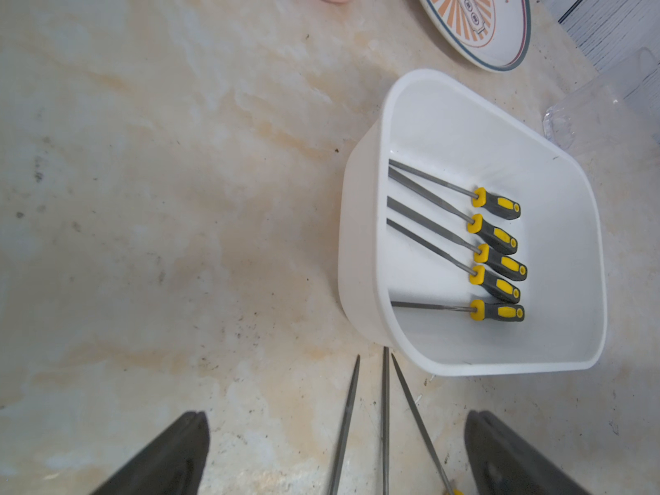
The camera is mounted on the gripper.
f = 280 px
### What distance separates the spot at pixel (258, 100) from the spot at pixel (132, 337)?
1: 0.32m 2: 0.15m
2

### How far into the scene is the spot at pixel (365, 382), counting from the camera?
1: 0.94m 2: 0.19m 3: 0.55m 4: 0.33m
2

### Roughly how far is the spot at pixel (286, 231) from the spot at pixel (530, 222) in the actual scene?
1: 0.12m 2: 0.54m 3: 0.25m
3

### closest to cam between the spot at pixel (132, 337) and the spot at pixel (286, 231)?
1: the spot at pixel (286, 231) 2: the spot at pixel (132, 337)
2

